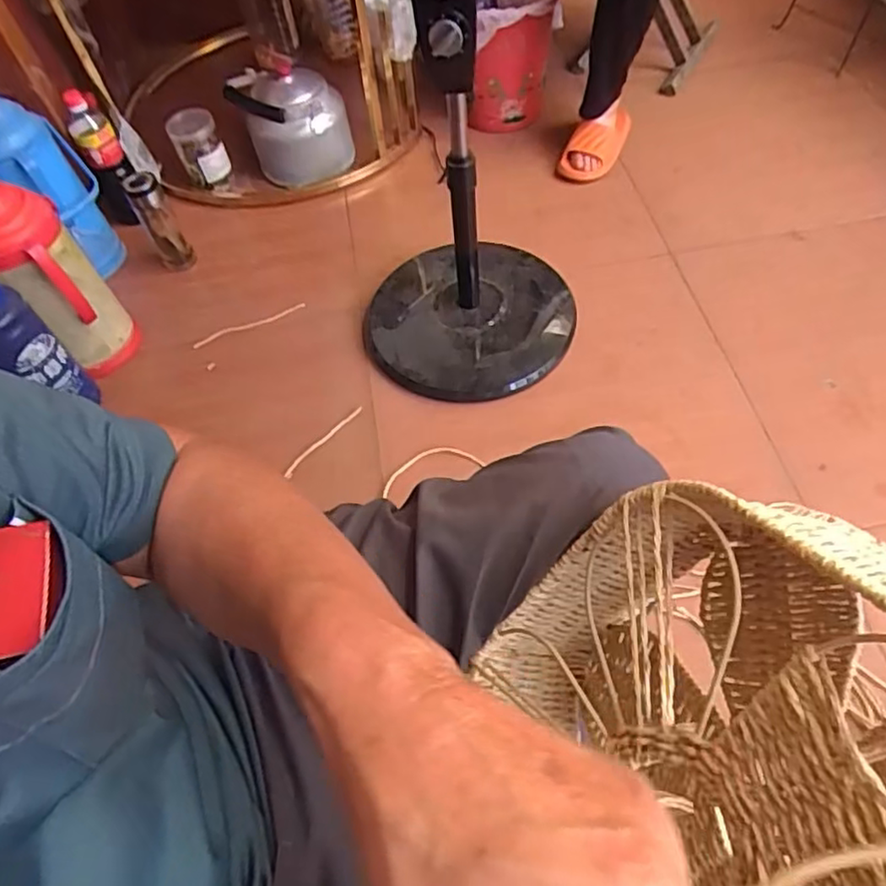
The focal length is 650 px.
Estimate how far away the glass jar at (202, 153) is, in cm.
132.3
